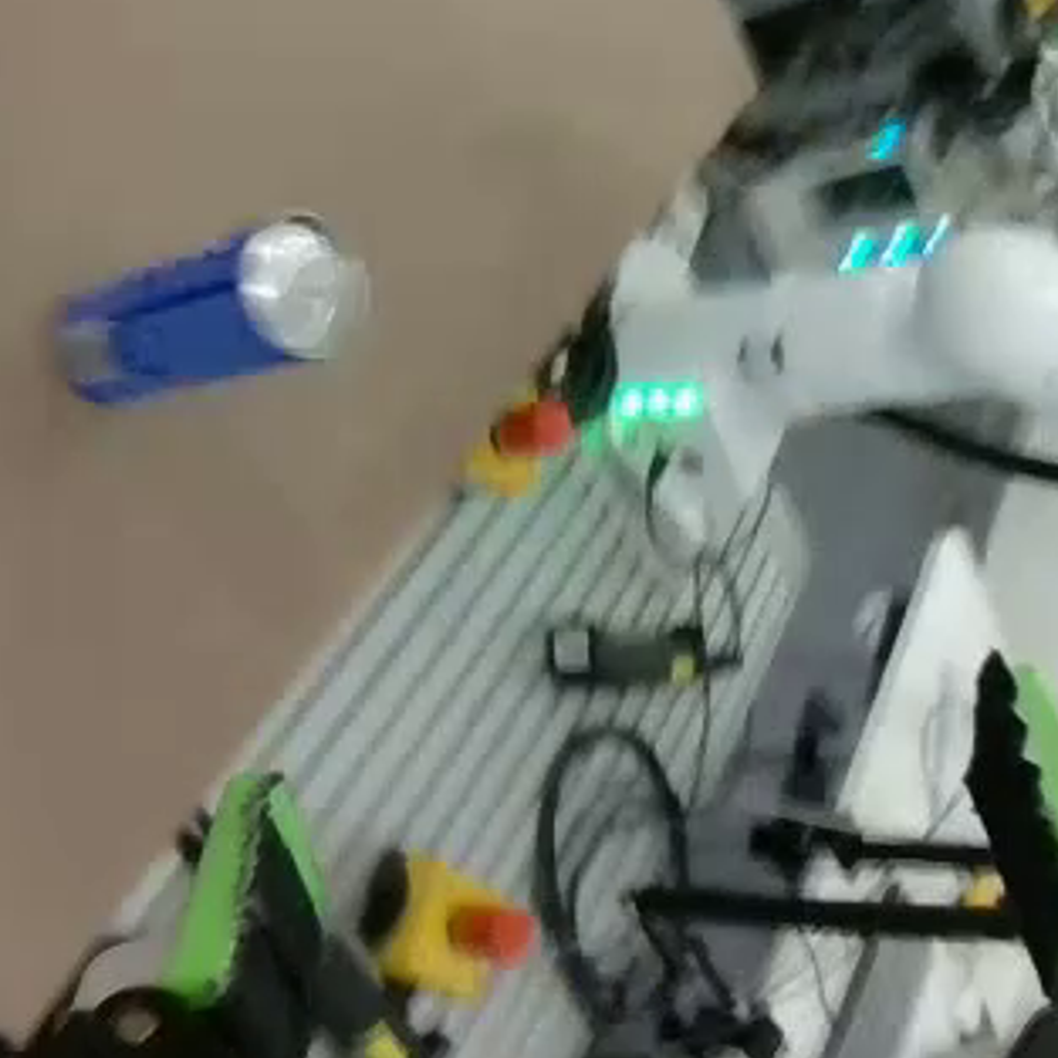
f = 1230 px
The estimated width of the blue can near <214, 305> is 46 mm.
